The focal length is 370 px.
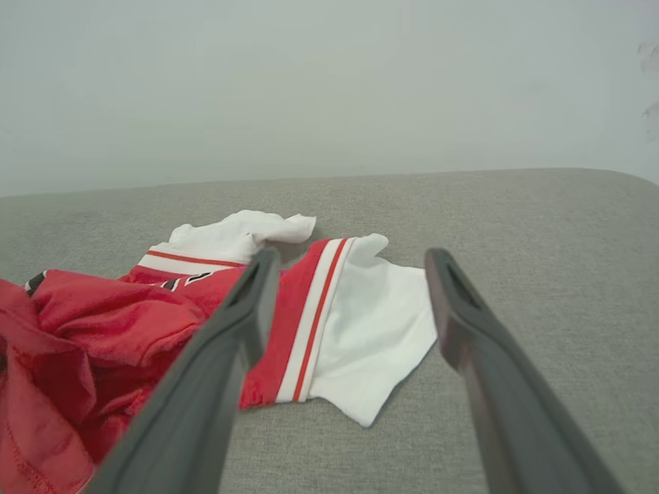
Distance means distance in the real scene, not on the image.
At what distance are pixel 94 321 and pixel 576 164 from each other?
706 mm

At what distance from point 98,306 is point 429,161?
54.4 centimetres

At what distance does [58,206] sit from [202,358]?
52.9cm

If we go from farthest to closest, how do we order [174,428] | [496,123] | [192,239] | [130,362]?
1. [496,123]
2. [192,239]
3. [130,362]
4. [174,428]

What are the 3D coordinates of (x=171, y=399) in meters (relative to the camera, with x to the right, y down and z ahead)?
(-0.028, 0.027, 0.067)

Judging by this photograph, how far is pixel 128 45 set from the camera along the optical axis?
1.838 feet

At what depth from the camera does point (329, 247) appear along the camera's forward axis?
259mm

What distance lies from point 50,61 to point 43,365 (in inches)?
24.28

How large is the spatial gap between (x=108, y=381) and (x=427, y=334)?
0.20m

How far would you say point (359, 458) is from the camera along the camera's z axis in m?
0.20

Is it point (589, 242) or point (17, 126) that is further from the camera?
point (17, 126)

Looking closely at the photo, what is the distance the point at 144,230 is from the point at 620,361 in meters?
0.43

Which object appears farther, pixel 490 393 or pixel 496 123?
pixel 496 123

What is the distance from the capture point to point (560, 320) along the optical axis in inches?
9.92

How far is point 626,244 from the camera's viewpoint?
31.3 centimetres

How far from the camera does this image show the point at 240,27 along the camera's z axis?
20.88 inches

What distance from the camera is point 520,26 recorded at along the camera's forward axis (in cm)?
49.1

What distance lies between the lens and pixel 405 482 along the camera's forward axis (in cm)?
18.8

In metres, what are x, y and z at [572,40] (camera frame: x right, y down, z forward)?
(0.352, -0.301, 0.494)

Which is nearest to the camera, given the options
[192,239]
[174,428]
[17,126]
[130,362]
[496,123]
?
[174,428]

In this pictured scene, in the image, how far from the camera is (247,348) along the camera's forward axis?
3.37 inches

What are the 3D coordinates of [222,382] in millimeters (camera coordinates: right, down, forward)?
(-21, 26, 72)

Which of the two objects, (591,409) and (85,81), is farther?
(85,81)
